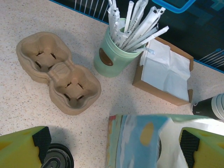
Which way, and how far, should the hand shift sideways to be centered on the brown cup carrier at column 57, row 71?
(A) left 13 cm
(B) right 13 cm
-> A
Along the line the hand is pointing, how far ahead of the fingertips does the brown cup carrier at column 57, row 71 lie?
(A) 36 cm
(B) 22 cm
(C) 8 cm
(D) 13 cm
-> B
